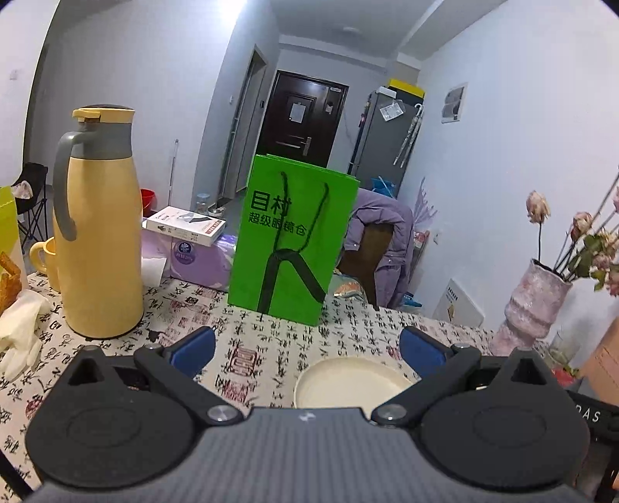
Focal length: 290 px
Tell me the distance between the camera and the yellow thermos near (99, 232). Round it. Approx. 0.3 meters.
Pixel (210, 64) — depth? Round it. Approx. 2.2 meters.
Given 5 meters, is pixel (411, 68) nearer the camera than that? Yes.
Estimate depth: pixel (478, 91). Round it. Approx. 1.5 meters.
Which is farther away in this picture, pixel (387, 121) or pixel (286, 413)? Pixel (387, 121).
